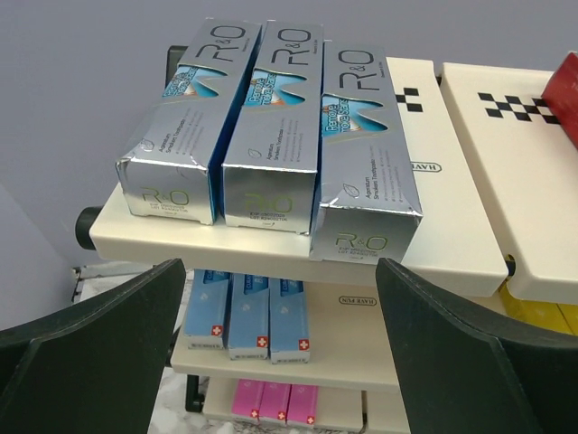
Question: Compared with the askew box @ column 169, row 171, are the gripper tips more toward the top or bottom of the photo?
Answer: bottom

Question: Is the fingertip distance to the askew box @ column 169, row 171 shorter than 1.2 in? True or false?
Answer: false

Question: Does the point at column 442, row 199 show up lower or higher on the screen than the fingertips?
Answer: higher

